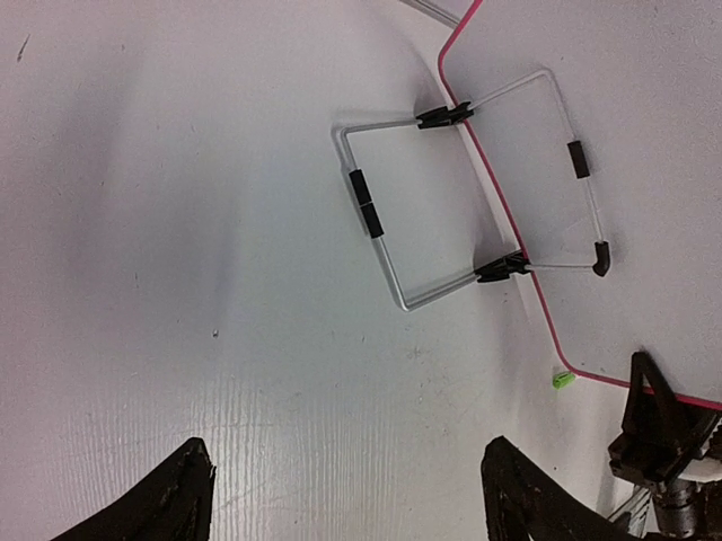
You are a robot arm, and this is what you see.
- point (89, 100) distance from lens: 21cm.
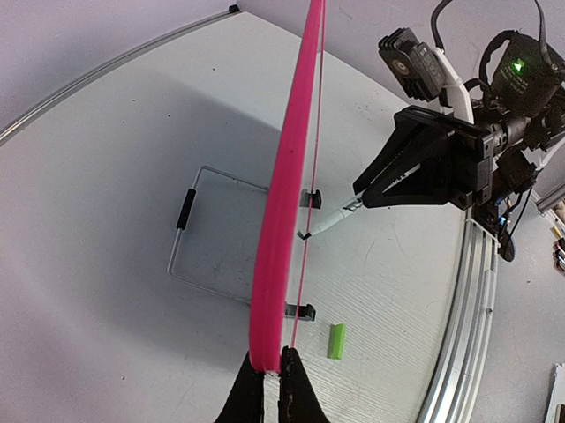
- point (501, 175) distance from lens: 49cm.
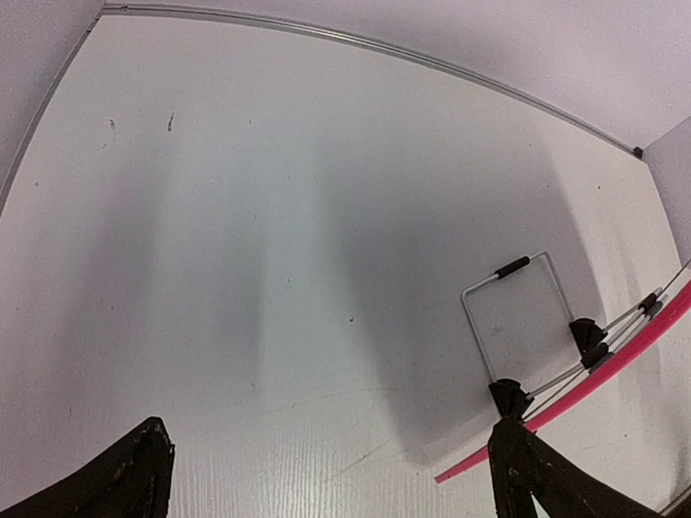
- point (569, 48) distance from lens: 49cm.
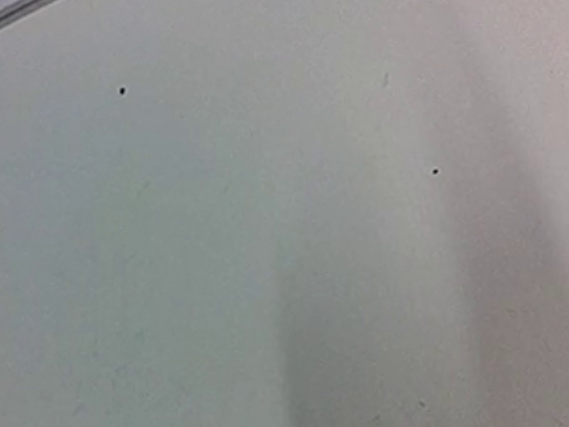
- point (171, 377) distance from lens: 30cm.
